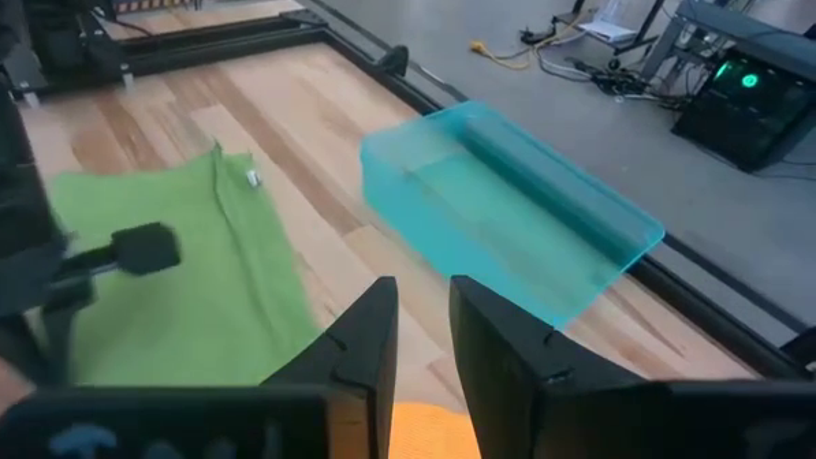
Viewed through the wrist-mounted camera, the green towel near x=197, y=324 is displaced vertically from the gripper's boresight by 0.15 meters down.
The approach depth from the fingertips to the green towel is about 0.20 meters.
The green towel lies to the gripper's left.
